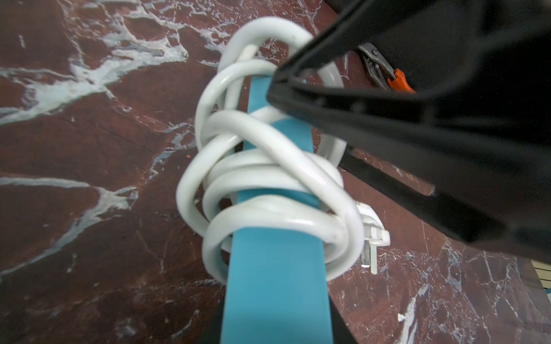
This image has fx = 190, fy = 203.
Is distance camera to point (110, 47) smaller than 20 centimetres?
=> yep
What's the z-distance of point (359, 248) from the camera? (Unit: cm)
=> 7.5 centimetres or so.
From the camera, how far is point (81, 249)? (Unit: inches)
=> Approximately 3.8 inches.
